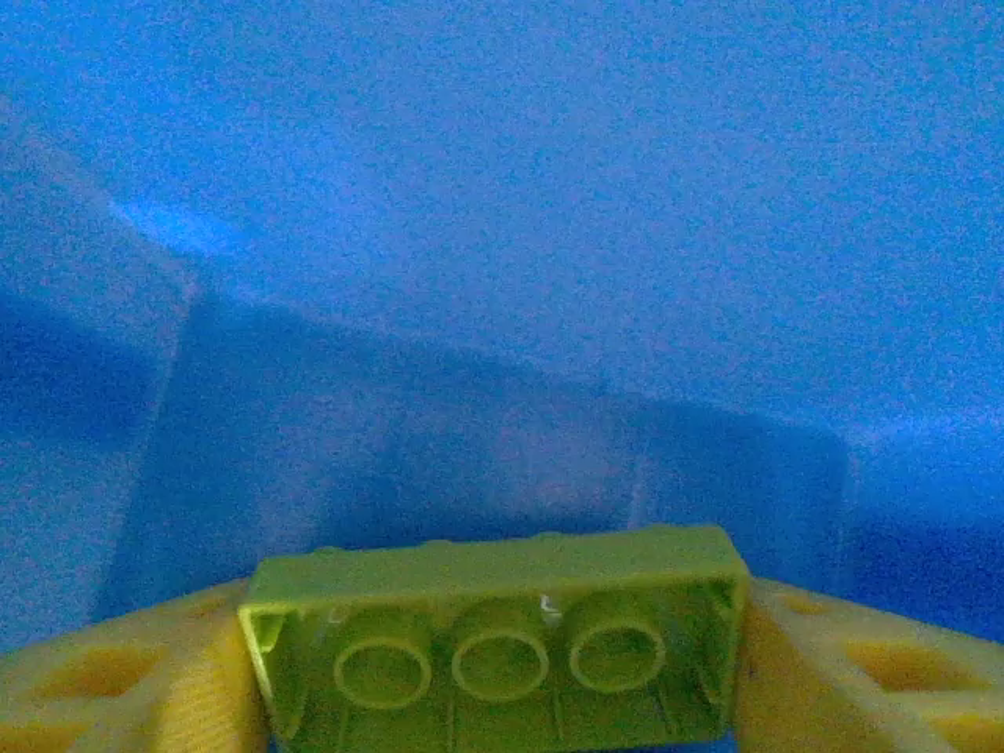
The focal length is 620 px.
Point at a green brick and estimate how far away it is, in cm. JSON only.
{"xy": [549, 642], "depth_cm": 8.9}
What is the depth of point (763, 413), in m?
0.12
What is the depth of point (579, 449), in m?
0.11
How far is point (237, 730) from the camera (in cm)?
7.7
